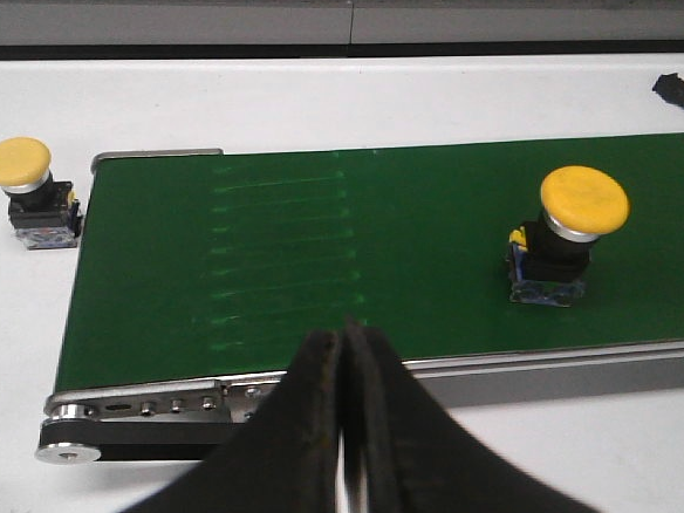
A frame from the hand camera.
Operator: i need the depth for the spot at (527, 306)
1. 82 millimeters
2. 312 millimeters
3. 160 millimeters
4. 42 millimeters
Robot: 2. 312 millimeters
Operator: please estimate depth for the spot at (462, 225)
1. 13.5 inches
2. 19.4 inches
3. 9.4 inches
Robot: 1. 13.5 inches
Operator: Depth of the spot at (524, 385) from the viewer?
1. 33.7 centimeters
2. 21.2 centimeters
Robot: 1. 33.7 centimeters
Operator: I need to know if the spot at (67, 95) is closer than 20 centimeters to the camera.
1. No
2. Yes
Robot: 1. No
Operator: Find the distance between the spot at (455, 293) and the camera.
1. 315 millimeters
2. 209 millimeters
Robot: 1. 315 millimeters
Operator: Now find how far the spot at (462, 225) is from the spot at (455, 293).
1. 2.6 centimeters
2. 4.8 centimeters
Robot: 2. 4.8 centimeters
